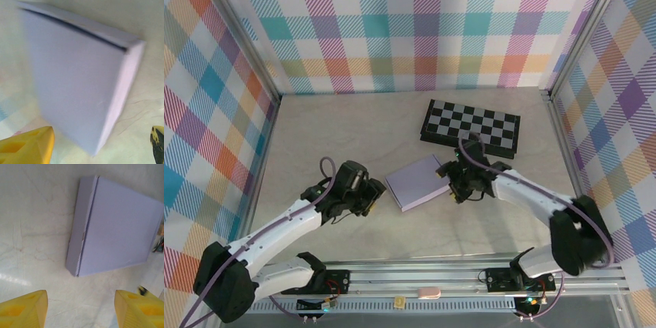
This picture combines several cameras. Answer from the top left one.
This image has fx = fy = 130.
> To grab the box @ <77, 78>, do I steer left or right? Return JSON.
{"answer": "left"}
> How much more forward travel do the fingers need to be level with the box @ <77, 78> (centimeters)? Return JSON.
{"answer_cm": 6.5}
